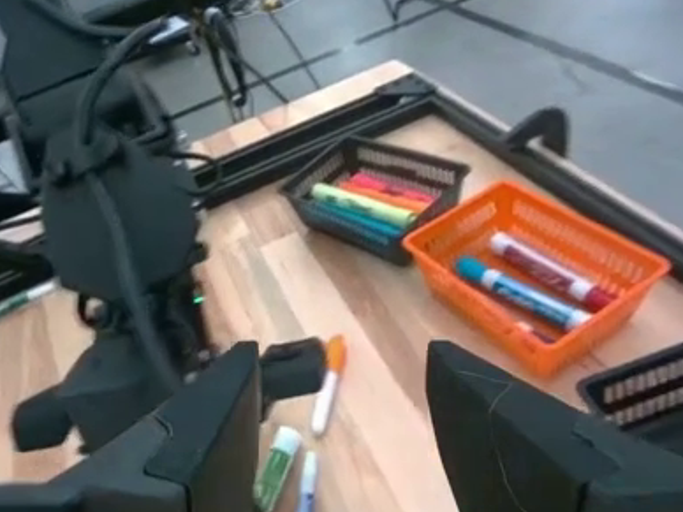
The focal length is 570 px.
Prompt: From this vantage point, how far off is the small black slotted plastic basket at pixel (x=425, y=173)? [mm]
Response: about 557 mm

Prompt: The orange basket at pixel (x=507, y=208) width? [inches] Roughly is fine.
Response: about 6 in

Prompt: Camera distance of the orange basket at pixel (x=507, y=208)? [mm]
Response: about 488 mm

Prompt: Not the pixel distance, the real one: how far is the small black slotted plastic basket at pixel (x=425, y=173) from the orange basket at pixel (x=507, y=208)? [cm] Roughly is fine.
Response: about 10 cm

